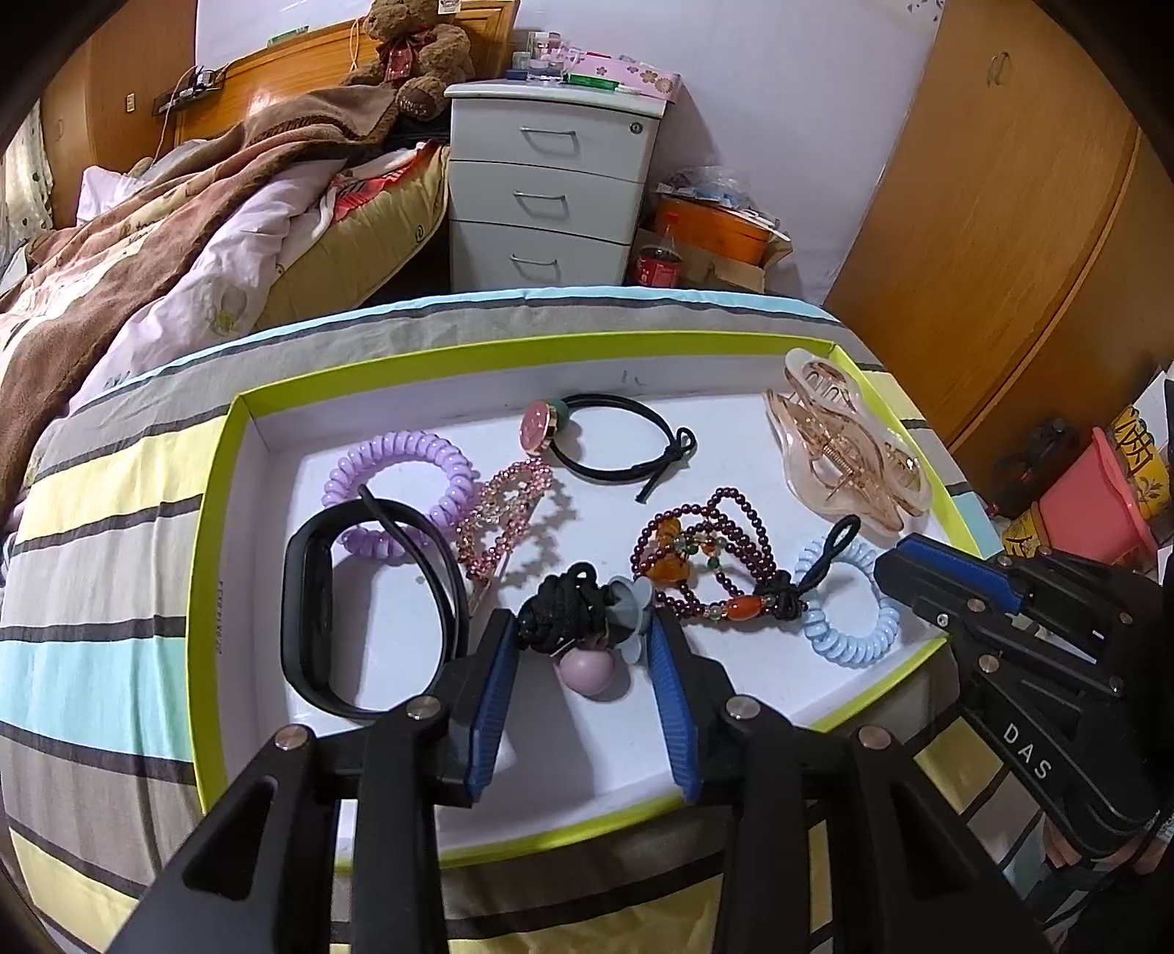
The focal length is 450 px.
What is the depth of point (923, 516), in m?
0.167
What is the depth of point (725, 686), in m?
0.085
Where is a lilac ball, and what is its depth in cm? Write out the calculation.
Position in the image: (585, 671)
Endpoints: (559, 671), (613, 674)
Size in the image = √((613 − 559)² + (674 − 671)²) = 54 px
Real size ≈ 1.5 cm
Distance from the camera = focal length × real size ÷ size in the image = 450 × 1.5 ÷ 54 = 12.5 cm
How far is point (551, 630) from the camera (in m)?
0.119
